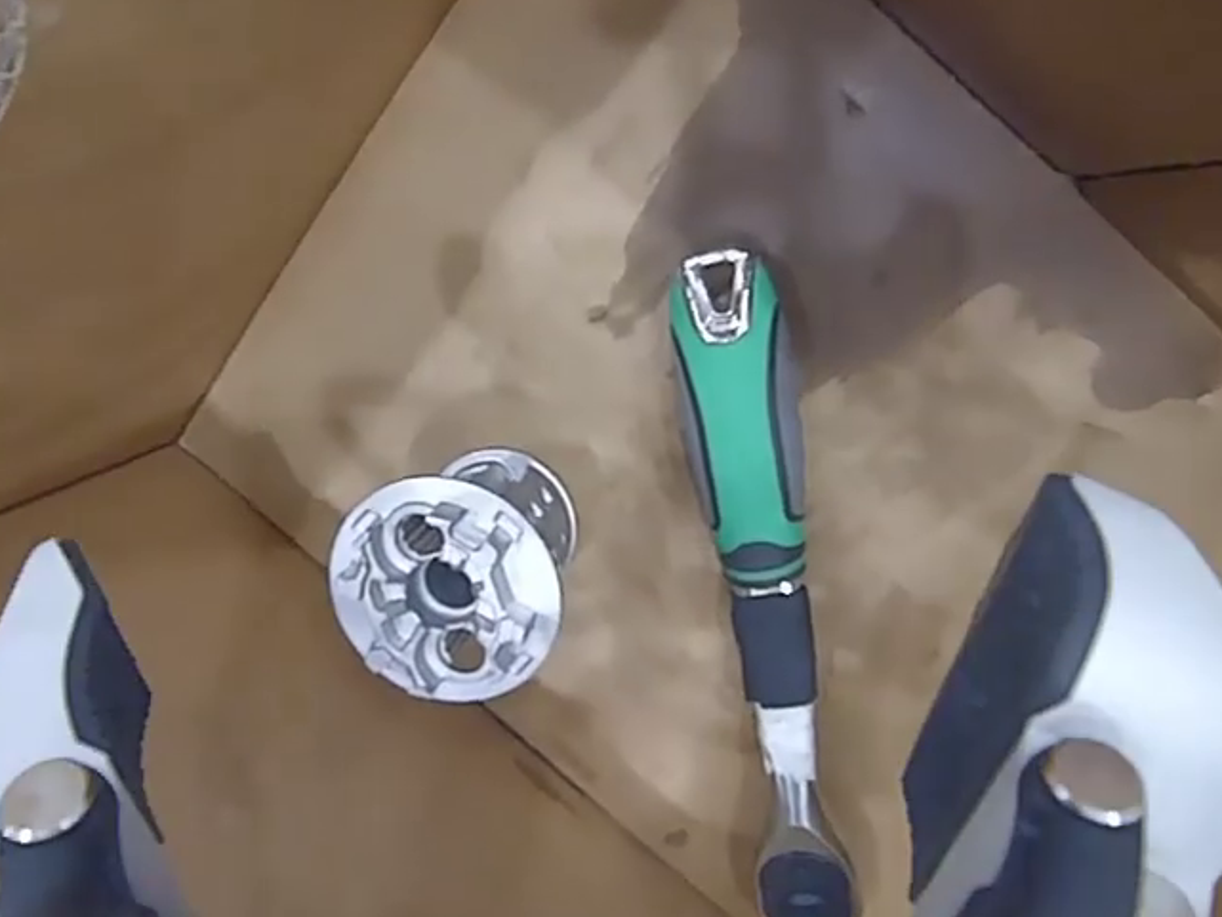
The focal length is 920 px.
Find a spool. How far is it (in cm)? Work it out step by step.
Location: (448, 584)
Opposite edges: (424, 477), (502, 696)
Size in pixels = sqrt((502 - 424)^2 + (696 - 477)^2) = 232 px
Physical size: about 5.7 cm
Distance = focal length * physical size / size in pixels = 920 * 5.7 / 232 = 22.6 cm
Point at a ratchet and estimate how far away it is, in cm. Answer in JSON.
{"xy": [742, 513], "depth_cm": 23.0}
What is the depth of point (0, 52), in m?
0.121
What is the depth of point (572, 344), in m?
0.252
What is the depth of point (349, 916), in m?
0.206
